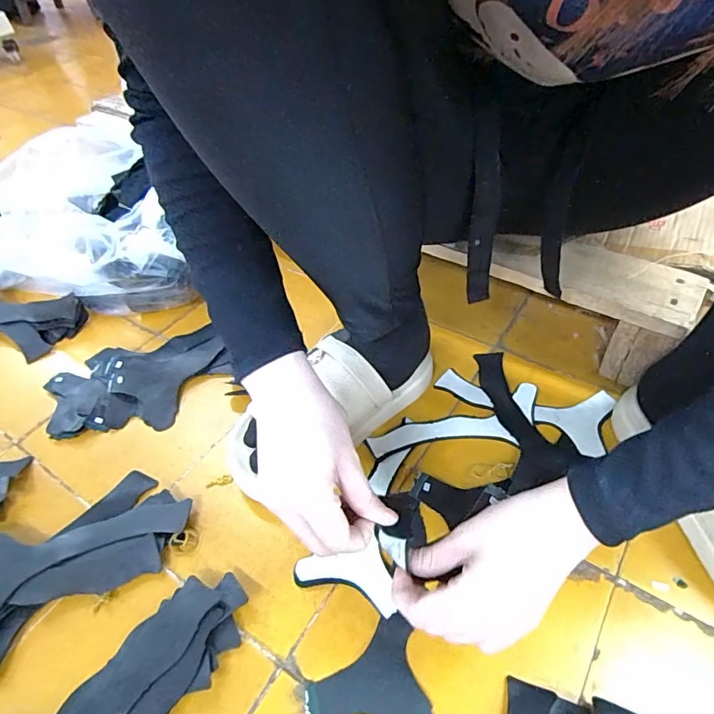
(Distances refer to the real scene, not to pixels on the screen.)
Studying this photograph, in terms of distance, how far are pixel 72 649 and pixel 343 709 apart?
23.0 cm

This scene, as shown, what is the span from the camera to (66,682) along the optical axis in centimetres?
37.8

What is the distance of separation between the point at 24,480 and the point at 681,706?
62.1 cm

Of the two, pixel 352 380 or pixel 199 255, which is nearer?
pixel 199 255

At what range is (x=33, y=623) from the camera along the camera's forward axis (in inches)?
16.13

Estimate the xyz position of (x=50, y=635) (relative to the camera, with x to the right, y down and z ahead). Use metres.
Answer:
(-0.255, 0.234, 0.403)

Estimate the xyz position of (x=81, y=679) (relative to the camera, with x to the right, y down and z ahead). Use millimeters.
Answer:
(-216, 255, 379)

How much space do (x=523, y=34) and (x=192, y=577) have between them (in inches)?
17.95

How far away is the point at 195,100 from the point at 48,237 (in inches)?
23.03

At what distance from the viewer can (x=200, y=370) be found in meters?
0.59

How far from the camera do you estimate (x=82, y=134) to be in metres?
0.86

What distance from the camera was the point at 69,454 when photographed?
1.757 ft

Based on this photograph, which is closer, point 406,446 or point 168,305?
point 406,446

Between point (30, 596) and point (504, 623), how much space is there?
396mm

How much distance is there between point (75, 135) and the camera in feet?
2.77

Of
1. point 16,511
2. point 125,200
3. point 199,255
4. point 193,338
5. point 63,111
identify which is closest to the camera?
point 199,255

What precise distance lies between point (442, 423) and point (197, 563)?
27.5 cm

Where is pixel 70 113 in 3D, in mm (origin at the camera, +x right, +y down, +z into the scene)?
(-967, -829, 1658)

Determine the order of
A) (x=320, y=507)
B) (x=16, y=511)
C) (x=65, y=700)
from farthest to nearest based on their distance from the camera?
(x=16, y=511) > (x=65, y=700) > (x=320, y=507)

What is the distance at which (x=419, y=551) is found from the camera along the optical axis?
1.024ft

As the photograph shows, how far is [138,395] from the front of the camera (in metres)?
0.56

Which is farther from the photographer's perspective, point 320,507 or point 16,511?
point 16,511

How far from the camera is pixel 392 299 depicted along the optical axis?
376mm
